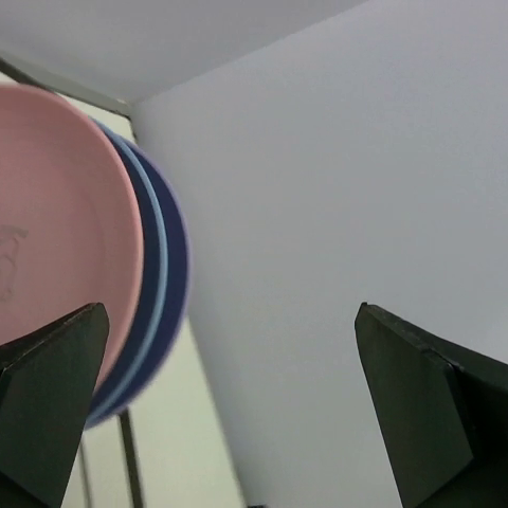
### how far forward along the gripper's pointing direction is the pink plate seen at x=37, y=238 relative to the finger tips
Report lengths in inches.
2.7 inches

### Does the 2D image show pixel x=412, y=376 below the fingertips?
Yes

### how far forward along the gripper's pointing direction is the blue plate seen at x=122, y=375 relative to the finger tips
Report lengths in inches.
0.4 inches

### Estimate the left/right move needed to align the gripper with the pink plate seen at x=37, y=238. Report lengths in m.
Left by 0.102 metres

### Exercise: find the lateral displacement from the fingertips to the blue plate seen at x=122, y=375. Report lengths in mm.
Left by 54 millimetres

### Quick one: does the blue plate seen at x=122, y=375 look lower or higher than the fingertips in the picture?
Lower

